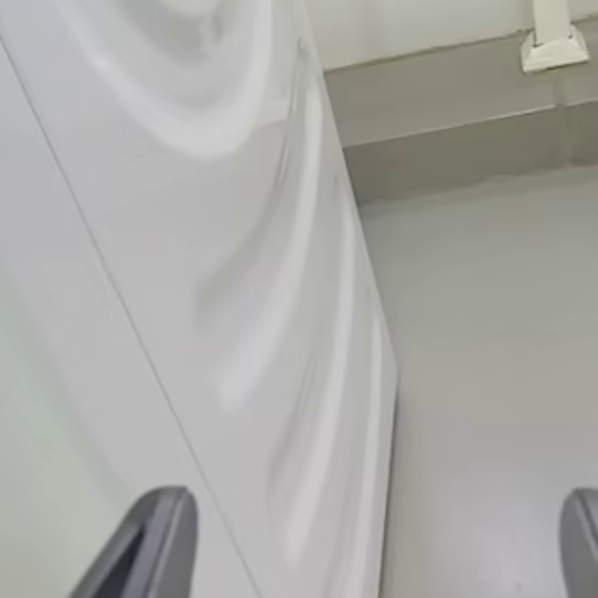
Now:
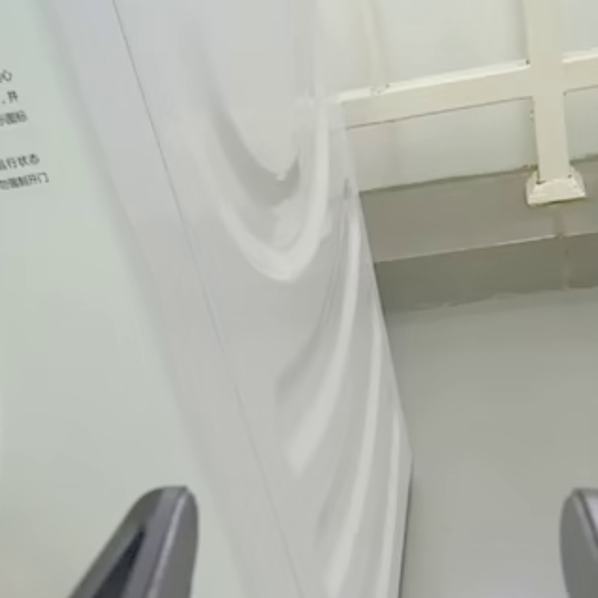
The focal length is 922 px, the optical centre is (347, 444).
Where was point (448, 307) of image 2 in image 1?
[435, 194]
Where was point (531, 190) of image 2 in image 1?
[527, 55]
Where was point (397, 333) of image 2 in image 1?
[374, 226]
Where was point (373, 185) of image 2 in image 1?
[345, 59]
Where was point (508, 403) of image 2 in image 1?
[504, 302]
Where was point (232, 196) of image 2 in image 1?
[108, 37]
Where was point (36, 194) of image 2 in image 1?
out of view
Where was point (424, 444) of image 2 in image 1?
[409, 353]
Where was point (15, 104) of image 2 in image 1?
out of view
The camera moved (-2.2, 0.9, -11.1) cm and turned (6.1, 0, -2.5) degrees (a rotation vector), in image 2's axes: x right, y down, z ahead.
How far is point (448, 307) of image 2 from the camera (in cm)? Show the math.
Same point in image 1: (435, 194)
Lens distortion: small
With the camera's turn undone = (435, 194) rotated by (-6.1, 0, 2.5) degrees = (441, 301)
Parallax in x = 441 - 448 = -7 px, too small to triangulate
Depth ≈ 123.9 cm
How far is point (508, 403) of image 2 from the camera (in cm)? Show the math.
Same point in image 1: (504, 302)
Lens distortion: small
With the camera's turn undone = (504, 302) rotated by (-6.1, 0, 2.5) degrees = (506, 408)
Parallax in y = 408 - 403 = 5 px, too small to triangulate
Depth ≈ 101.7 cm
